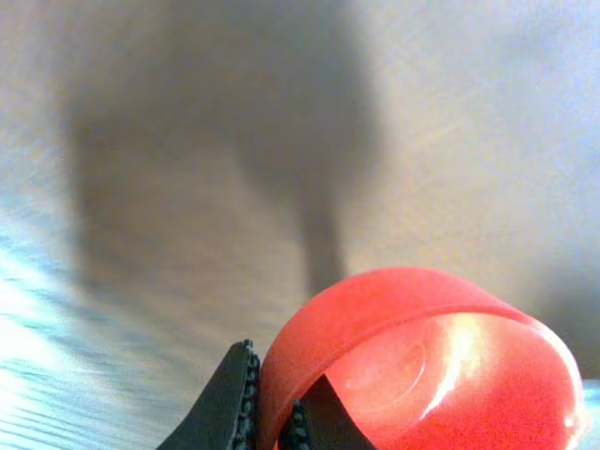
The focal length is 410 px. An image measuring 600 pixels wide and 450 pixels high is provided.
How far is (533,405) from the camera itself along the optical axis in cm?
11.3

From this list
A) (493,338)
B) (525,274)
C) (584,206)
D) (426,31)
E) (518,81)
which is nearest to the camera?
(493,338)

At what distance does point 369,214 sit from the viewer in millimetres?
203

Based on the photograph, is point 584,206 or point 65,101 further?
point 584,206

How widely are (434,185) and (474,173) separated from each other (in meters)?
0.033

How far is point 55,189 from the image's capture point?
0.134 metres

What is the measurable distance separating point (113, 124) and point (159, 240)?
1.80 inches

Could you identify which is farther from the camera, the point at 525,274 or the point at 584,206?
the point at 584,206

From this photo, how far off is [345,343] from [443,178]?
172 millimetres

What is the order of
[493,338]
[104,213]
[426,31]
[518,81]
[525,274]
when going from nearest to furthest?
1. [493,338]
2. [104,213]
3. [426,31]
4. [518,81]
5. [525,274]

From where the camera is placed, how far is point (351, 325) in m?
0.082

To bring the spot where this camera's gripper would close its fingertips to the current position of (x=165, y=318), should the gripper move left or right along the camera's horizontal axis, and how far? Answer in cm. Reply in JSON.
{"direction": "left", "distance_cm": 4.6}

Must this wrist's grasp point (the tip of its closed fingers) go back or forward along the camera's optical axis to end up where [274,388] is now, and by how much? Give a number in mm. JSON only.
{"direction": "back", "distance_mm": 17}

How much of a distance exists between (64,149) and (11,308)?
0.057 m

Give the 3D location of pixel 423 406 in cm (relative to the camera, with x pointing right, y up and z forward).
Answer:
(3.4, -5.1, 11.6)

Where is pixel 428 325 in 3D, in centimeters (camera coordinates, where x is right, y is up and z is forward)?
(3.4, -2.7, 11.1)

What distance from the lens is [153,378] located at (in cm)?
15.8

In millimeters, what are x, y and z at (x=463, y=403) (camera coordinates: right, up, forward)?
(45, -50, 116)

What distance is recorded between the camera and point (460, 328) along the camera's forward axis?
0.114 meters

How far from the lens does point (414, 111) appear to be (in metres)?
0.211

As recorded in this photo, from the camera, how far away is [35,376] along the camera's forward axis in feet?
0.448

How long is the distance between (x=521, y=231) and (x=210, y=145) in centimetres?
21.1

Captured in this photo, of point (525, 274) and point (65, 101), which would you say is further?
point (525, 274)

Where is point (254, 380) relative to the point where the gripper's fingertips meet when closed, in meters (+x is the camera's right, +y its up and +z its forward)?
(-0.002, 0.002, -0.012)

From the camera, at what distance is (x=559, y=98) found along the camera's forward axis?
0.893ft

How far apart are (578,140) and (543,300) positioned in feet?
0.369

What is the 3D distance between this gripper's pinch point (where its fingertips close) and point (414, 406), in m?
0.047
